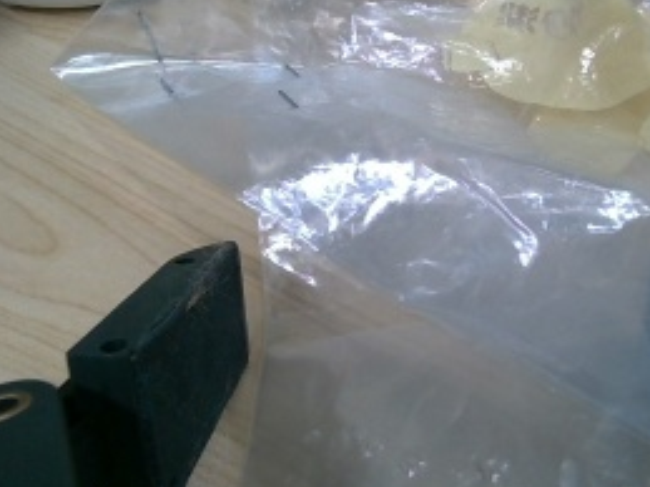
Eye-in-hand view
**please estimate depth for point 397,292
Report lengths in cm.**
9 cm.

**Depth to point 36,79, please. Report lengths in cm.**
15 cm.

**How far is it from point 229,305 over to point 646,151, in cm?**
8 cm.

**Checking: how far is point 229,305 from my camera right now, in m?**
0.09 m.

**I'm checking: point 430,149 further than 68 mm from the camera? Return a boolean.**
True

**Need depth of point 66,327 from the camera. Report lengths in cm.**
11 cm.

